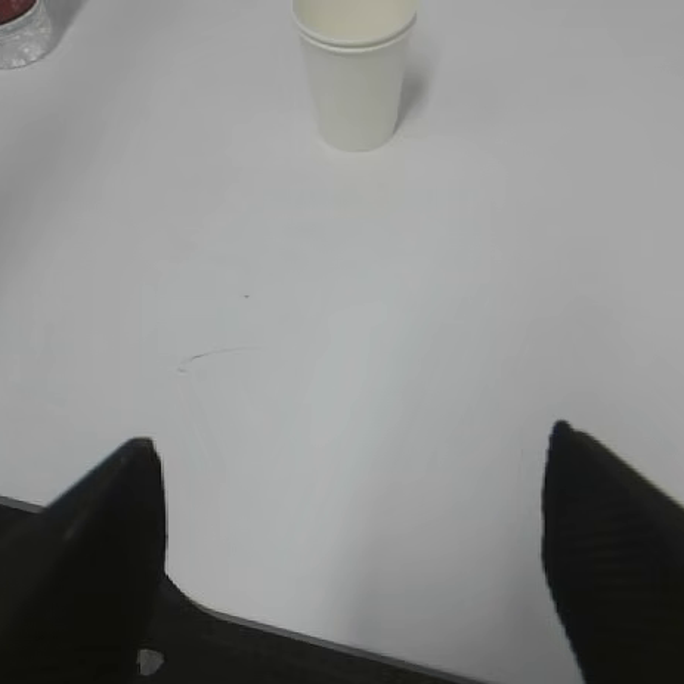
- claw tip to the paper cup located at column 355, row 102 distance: 36 centimetres
